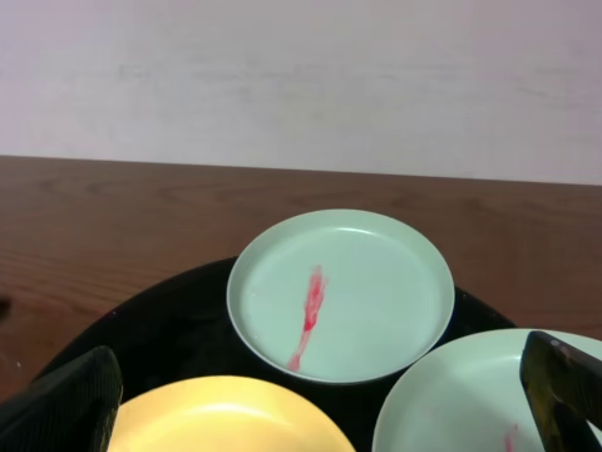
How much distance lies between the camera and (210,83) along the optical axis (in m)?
0.60

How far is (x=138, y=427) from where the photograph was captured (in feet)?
0.85

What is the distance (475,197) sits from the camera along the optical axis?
547mm

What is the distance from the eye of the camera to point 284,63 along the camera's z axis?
0.57 metres

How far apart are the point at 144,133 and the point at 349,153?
0.33 meters

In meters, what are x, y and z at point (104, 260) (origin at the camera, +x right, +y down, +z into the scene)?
(-0.211, 0.037, 0.440)

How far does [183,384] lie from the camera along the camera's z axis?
0.899 feet

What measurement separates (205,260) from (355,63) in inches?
13.08

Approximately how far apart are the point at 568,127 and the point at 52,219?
0.69m

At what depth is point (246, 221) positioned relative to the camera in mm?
505

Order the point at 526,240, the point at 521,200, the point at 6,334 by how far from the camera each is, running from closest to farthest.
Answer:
the point at 6,334
the point at 526,240
the point at 521,200

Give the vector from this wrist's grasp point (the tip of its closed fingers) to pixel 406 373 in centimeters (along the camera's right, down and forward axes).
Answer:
(6.8, 6.3, 17.2)

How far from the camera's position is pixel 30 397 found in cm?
7.1

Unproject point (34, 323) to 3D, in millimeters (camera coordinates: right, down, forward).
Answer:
(-234, 86, 360)

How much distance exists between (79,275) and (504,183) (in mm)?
557

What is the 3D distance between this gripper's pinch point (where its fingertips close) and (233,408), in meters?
0.20

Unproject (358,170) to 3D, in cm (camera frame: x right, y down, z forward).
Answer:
(8.8, -8.6, 62.6)

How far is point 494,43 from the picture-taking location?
1.664 feet

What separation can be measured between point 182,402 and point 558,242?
419 mm

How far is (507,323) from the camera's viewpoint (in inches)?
13.28

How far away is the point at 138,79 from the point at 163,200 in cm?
20.4

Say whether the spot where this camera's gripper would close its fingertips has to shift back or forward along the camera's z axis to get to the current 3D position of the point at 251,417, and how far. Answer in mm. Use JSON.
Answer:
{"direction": "forward", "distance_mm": 171}

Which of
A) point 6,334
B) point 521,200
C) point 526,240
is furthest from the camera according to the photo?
point 521,200

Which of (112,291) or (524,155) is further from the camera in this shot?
(524,155)

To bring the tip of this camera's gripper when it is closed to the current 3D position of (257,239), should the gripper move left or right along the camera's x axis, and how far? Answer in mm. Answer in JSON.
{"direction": "left", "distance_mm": 41}

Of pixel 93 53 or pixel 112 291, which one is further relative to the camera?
pixel 93 53
